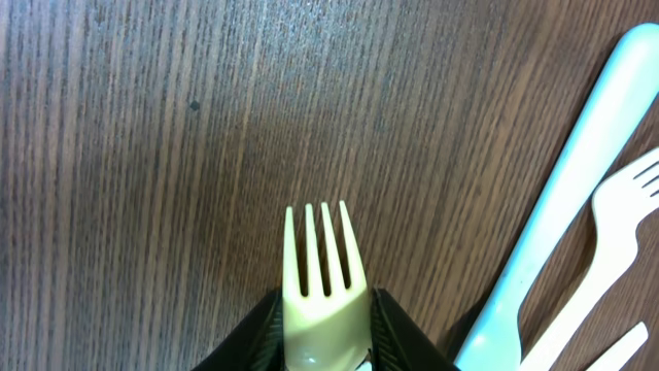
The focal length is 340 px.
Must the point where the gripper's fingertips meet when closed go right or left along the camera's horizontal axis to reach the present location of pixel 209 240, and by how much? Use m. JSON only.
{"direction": "left", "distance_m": 0.031}

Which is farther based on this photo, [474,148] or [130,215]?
[474,148]

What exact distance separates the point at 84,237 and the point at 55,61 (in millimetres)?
41

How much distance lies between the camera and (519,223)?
115mm

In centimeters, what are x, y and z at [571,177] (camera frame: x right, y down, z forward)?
(8.1, -0.3, 11.1)

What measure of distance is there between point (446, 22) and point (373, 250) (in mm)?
70

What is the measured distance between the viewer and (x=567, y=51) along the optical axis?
0.107 m

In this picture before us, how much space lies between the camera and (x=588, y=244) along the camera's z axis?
0.125 m

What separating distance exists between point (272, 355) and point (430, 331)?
0.062 m

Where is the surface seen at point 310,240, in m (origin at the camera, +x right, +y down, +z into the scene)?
(-0.006, 0.015, 0.095)

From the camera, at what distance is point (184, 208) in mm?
86

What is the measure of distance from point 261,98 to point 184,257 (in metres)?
0.046

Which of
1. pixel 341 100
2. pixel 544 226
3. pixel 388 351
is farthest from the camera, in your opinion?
pixel 544 226

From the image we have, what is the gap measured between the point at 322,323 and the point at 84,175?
6.8cm

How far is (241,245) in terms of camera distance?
0.092 meters

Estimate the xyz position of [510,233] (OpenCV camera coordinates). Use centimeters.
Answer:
(6.2, 1.6, 11.5)

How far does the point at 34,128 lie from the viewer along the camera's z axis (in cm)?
7.4

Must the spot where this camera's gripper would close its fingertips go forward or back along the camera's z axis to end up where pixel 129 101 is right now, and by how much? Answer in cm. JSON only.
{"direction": "back", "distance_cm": 1.7}

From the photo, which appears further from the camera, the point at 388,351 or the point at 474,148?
the point at 474,148

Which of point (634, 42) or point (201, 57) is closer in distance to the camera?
point (201, 57)

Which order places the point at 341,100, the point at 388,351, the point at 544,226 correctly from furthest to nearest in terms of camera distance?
the point at 544,226 → the point at 341,100 → the point at 388,351

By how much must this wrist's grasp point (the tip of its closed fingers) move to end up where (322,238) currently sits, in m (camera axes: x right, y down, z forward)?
(-0.001, -0.019, 0.002)

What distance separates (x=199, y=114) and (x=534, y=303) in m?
0.132

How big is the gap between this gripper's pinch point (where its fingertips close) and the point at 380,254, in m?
0.022

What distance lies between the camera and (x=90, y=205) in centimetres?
8.0

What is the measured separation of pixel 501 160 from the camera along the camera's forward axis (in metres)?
0.108

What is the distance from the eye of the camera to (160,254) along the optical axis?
0.087 m
